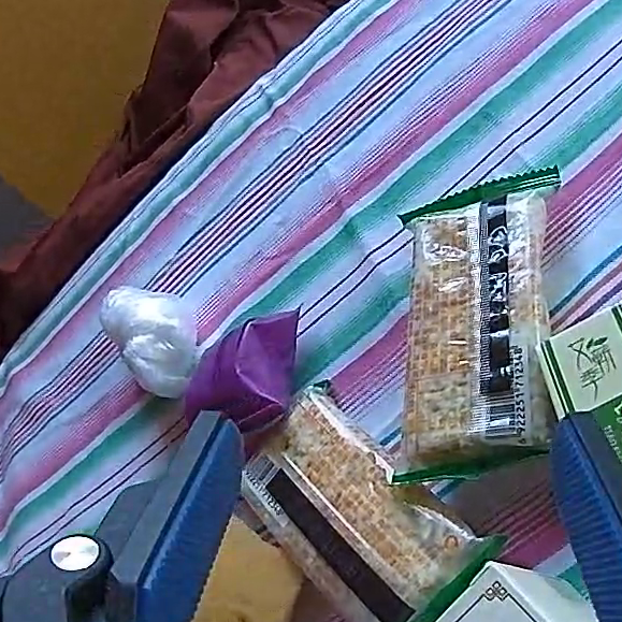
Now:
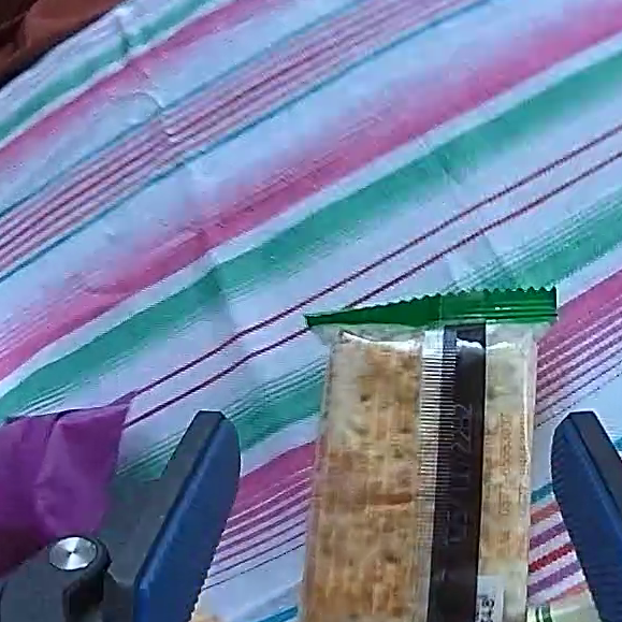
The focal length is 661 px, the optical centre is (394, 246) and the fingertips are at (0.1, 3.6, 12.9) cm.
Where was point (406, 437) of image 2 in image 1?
[462, 265]
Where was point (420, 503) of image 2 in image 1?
[472, 300]
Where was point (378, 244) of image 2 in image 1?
[450, 177]
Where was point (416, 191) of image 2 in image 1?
[470, 139]
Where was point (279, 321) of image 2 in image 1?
[394, 239]
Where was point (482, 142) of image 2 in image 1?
[509, 97]
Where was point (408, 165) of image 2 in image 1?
[464, 124]
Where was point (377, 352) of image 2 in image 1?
[441, 222]
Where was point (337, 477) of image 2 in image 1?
[422, 299]
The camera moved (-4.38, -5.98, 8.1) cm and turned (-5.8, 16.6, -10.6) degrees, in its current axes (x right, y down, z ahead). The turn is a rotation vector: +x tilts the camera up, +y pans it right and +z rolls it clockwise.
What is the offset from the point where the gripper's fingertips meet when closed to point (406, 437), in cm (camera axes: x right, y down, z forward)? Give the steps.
In image 1: (462, 265)
Lens distortion: small
With the camera's turn undone = (462, 265) rotated by (5.8, -16.6, 10.6) degrees = (271, 192)
Parallax in y = 192 - 437 = -245 px
Pixels from centre = 192 - 246 = -54 px
Depth = (focal length * move down - pixels from centre * move ahead) / parallax = (661 * (-5.98) - (-54) * 8.1) / (-245) = (-3952.78 - (-437.4)) / (-245) = -3515.38 / (-245) = 14.3 cm
Right of the camera ~ 0.3 cm
Down from the camera ~ 4.3 cm
Offset = (right, down, depth) - fingertips = (0.3, 4.3, 14.3) - (0.1, 3.6, 12.9) = (0.2, 0.7, 1.4) cm
Between the fingers? maybe
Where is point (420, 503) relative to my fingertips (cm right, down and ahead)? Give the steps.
In image 1: (472, 300)
Lens distortion: large, but it mostly cancels out here
With the camera's turn undone = (472, 300) rotated by (5.8, -16.6, 10.6) degrees = (275, 229)
Parallax in y = 229 - 503 = -274 px
Pixels from centre = 229 - 246 = -17 px
Depth = (focal length * move down - pixels from centre * move ahead) / parallax = (661 * (-5.98) - (-17) * 8.1) / (-274) = (-3952.78 - (-137.7)) / (-274) = -3815.08 / (-274) = 13.9 cm
Right of the camera ~ 0.6 cm
Down from the camera ~ 5.7 cm
Offset = (right, down, depth) - fingertips = (0.6, 5.7, 13.9) - (0.1, 3.6, 12.9) = (0.5, 2.1, 1.0) cm
Between the fingers? no
